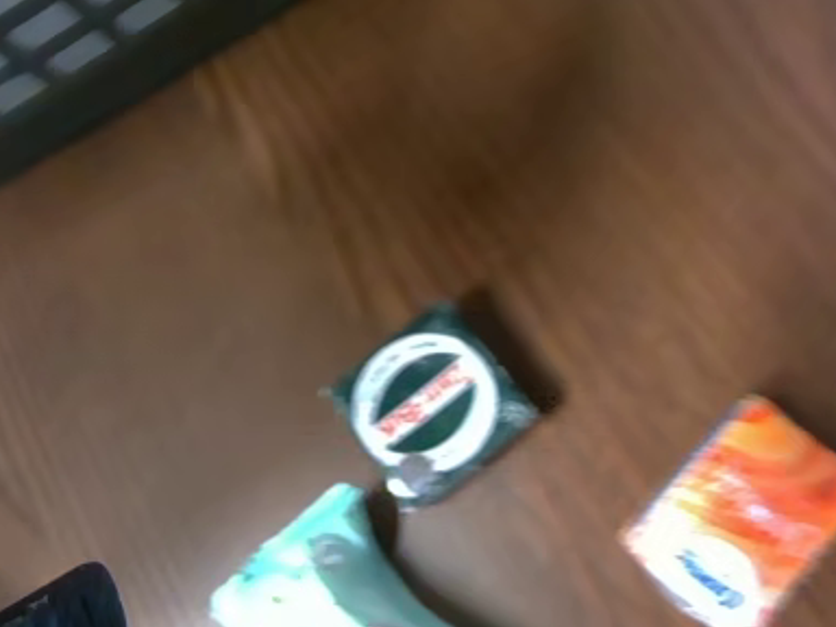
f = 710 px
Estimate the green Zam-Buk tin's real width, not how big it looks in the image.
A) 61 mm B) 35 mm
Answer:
A
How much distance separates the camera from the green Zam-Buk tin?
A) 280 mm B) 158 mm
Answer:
A
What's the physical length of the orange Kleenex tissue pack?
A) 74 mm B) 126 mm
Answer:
A
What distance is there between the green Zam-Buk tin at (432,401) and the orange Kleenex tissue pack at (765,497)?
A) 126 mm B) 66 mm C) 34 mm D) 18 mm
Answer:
A
